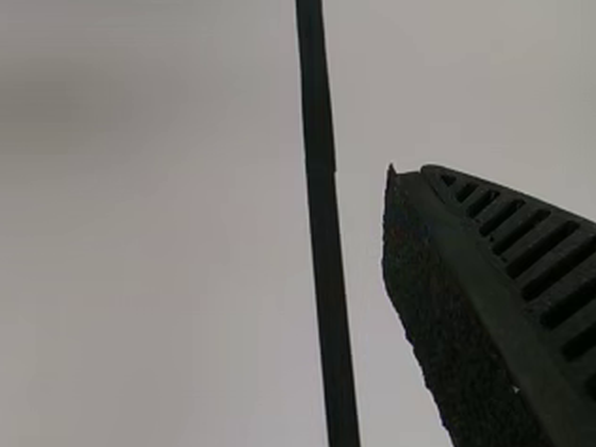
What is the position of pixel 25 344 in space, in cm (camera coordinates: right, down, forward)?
(-15.4, 6.9, 41.1)

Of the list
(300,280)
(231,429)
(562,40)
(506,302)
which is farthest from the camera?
(562,40)

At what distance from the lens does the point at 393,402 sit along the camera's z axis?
0.441 m

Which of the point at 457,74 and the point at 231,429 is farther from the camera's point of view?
the point at 457,74

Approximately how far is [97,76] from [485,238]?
41.6 cm

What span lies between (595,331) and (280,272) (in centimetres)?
37.1

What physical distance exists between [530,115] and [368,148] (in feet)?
0.385

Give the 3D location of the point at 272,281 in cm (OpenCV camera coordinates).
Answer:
(-1.6, 3.4, 45.0)

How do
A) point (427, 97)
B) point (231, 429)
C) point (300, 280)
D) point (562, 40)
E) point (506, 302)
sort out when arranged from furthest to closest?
point (562, 40)
point (427, 97)
point (300, 280)
point (231, 429)
point (506, 302)

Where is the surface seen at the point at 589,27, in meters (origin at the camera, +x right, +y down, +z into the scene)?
(0.209, -0.142, 0.555)

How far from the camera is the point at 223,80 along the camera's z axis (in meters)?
0.487

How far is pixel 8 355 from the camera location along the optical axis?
407mm

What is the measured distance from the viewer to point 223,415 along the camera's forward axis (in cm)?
42.0

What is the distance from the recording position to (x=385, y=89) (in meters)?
0.507

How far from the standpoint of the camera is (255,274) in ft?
1.474

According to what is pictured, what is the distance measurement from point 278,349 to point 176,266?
7.6 cm

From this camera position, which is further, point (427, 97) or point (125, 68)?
point (427, 97)

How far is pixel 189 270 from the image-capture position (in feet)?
1.451

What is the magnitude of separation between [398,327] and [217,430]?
0.121 meters

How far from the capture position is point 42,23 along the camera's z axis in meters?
0.477

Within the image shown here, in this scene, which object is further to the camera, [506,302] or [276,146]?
[276,146]

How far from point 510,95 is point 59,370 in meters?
0.344

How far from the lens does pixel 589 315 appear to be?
0.085 metres
